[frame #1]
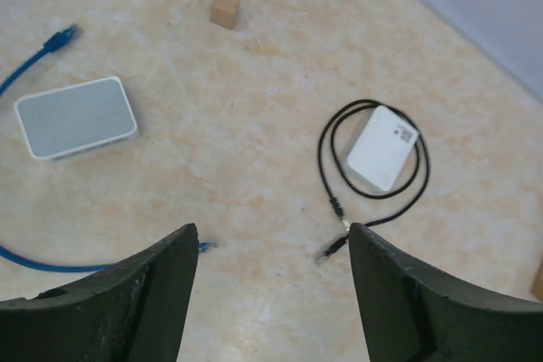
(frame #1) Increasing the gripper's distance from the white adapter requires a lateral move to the left.
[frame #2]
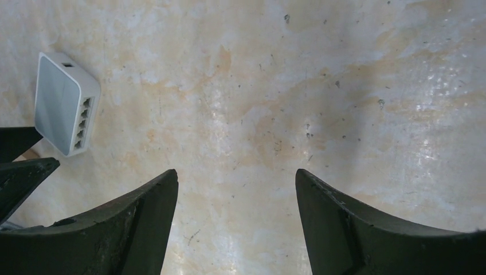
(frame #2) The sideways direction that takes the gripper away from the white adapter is right.
